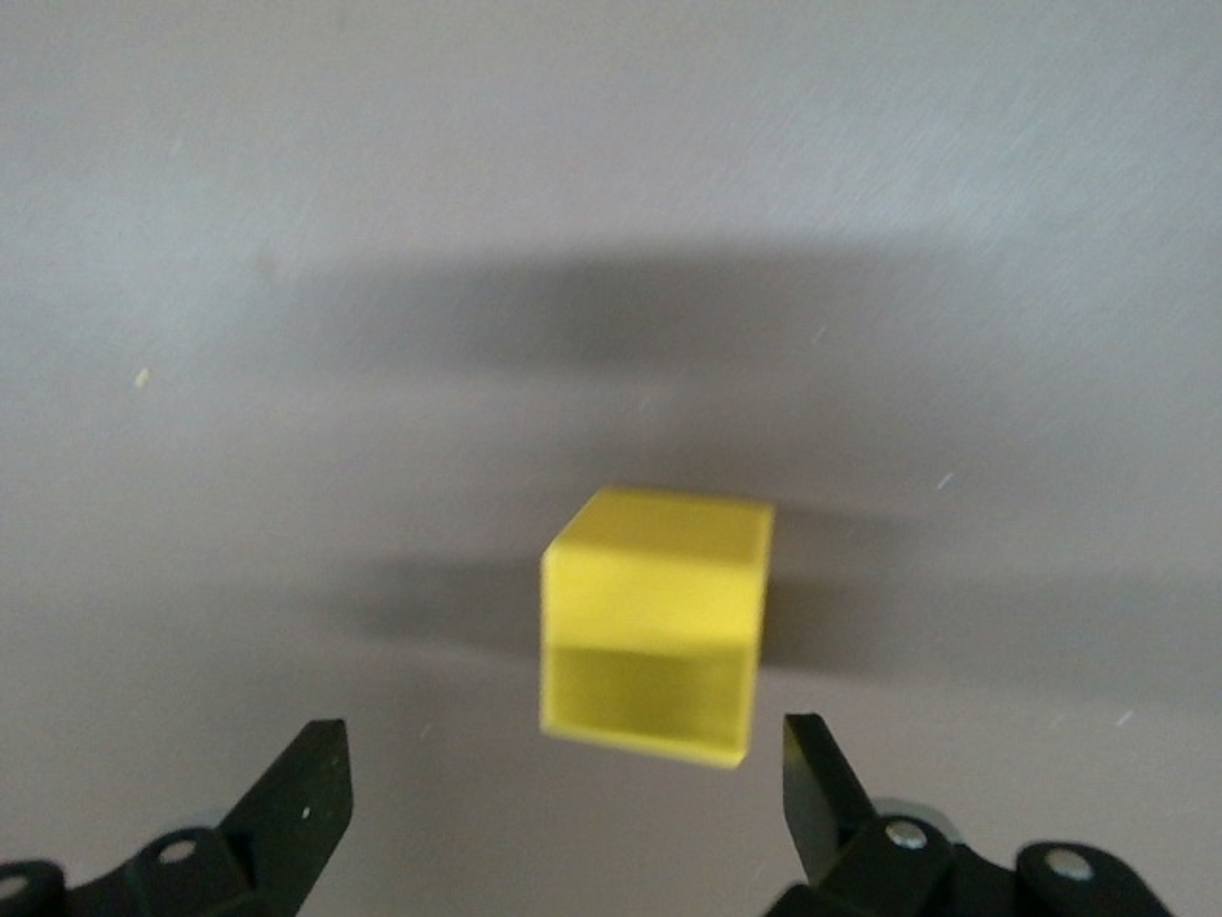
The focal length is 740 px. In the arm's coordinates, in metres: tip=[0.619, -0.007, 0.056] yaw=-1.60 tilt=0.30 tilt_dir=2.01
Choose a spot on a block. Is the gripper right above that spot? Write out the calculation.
Block: at (655, 629)
Going straight down, the gripper lands at: (590, 687)
Gap right in the image ≈ 0.017 m
Gap up in the image ≈ 0.016 m
Image right, in the arm's axes = (cos(yaw), sin(yaw)) = (cos(-1.60), sin(-1.60)) = (-0.029, -1.000)
Image up, in the arm's axes = (-sin(yaw), cos(yaw)) = (1.000, -0.029)
Move = gap right · image right + gap up · image up = 0.017 · (-0.029, -1.000) + 0.016 · (1.000, -0.029) = (0.016, -0.017) m
Goal = tip + move = (0.619, -0.007) + (0.016, -0.017) = (0.635, -0.024) m
Length of the move = √(0.016² + (-0.017)²) = 0.023 m
Lined up (within 0.02 m)? 0.023 ≥ 0.02, so no
